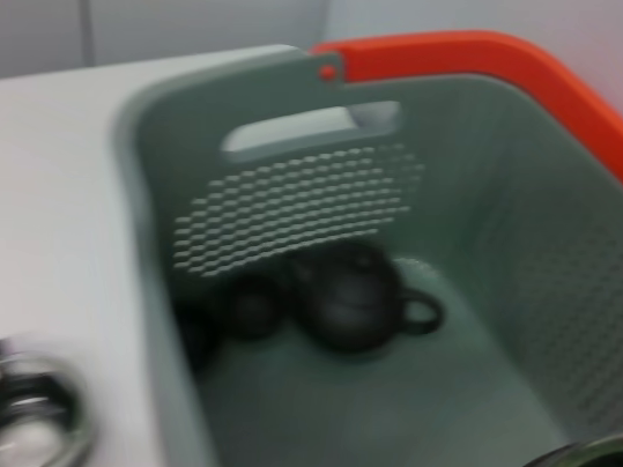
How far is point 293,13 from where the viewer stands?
75.7 centimetres

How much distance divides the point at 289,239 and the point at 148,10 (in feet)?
1.151

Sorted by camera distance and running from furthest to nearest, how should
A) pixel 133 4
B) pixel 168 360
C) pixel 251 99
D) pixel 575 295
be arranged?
pixel 133 4 → pixel 575 295 → pixel 251 99 → pixel 168 360

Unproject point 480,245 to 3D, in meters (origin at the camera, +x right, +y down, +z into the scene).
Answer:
(0.120, 0.009, 0.498)

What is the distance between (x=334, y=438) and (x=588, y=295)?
17.8cm

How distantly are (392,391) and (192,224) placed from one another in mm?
175

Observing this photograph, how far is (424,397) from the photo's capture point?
0.471m

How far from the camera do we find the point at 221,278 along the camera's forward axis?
0.471 metres

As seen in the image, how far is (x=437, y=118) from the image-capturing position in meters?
0.445

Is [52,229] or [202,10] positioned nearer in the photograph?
[52,229]

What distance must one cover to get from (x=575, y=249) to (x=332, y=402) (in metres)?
0.179

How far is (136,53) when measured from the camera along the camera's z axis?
0.732 m

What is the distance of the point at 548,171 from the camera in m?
0.425

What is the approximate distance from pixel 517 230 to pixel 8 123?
0.410m

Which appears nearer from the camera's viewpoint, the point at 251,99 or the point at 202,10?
the point at 251,99

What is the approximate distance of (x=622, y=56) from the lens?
424 mm

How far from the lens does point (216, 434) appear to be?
432 millimetres

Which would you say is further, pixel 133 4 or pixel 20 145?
pixel 133 4

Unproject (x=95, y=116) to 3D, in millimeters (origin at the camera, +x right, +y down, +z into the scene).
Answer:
(-184, -100, 599)

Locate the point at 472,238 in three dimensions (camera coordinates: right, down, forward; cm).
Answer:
(11.5, 0.4, 50.3)

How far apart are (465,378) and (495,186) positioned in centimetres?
13.3

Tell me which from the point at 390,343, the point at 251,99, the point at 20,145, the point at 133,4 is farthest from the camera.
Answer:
the point at 133,4

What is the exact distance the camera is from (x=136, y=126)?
0.321 metres
